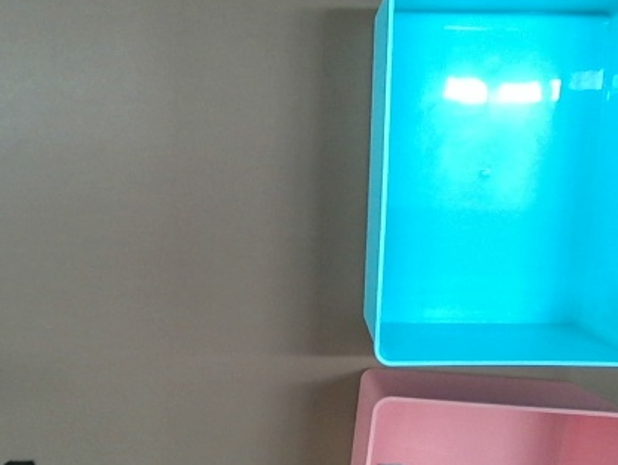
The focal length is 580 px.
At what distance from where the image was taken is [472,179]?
21.84 inches

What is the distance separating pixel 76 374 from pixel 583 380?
0.496m

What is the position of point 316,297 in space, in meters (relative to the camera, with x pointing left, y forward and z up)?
(-0.006, 0.537, -0.060)

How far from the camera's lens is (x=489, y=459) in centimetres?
58.4

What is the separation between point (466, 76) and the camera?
1.785 feet

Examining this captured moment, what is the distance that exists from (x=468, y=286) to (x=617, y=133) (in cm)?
18.5

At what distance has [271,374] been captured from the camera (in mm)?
540

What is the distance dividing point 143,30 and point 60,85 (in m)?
0.087

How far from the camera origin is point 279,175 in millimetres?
518

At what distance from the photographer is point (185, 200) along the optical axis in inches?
20.13

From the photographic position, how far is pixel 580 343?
19.99 inches

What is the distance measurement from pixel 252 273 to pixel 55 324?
191 millimetres

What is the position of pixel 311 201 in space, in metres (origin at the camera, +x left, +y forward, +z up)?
(-0.001, 0.526, 0.027)

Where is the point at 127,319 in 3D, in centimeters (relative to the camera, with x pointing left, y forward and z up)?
(17.0, 52.1, -8.1)

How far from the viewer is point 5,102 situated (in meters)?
0.486

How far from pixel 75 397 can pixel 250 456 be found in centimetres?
18.0

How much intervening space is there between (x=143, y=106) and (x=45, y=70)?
0.090m

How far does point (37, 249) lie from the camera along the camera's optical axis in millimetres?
505
